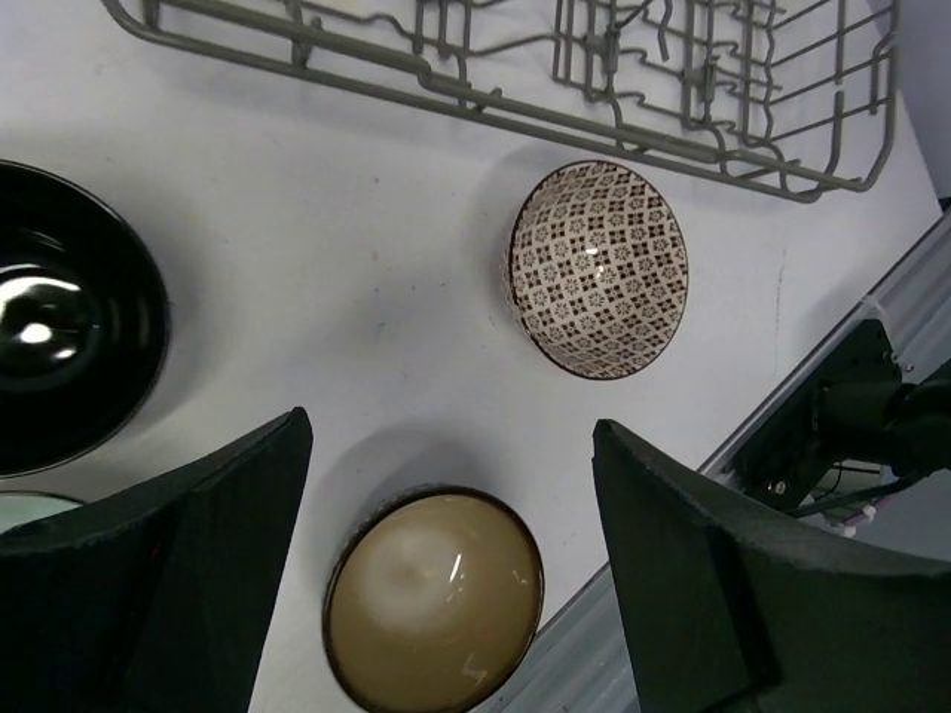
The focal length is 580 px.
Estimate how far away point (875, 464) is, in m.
0.463
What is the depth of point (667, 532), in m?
0.092
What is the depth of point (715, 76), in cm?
40.9
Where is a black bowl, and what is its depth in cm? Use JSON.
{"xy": [83, 303], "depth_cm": 25.0}
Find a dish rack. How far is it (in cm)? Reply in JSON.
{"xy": [758, 95], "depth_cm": 43.6}
